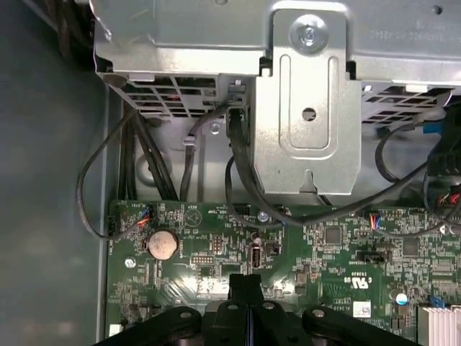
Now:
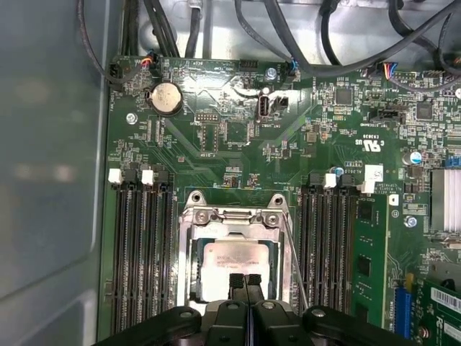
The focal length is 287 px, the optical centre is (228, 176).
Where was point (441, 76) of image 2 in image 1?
[426, 213]
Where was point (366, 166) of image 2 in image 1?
[355, 302]
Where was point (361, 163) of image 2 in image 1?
[350, 300]
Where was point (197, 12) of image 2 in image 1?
[191, 148]
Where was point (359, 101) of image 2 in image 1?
[348, 240]
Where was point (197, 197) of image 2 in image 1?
hidden
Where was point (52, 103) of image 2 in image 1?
[55, 305]
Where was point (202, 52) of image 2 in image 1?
[196, 187]
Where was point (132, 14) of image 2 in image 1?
[129, 151]
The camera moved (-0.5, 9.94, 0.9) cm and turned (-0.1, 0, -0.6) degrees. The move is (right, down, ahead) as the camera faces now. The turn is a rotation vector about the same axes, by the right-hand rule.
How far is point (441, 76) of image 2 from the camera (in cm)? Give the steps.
In image 1: (426, 213)
Lens distortion: small
Corrected for the turn = (426, 213) rotated by (0.1, 0, 0.6) degrees = (426, 215)
Shift in y = 215 - 76 = 139 px
Pixels from centre = 215 - 176 = 39 px
Depth = (focal length · move down - pixels from centre · move ahead) / shift = (287 · 9.94 - 39 · 0.9) / 139 = (2852.78 - 35.1) / 139 = 2817.68 / 139 = 20.3 cm
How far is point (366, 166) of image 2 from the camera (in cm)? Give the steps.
In image 1: (355, 302)
Lens distortion: small
Corrected for the turn = (355, 302) rotated by (0.1, 0, 0.6) degrees = (354, 303)
Shift in y = 303 - 166 = 137 px
Pixels from centre = 303 - 176 = 127 px
Depth = (focal length · move down - pixels from centre · move ahead) / shift = (287 · 9.94 - 127 · 0.9) / 137 = (2852.78 - 114.3) / 137 = 2738.48 / 137 = 20.0 cm
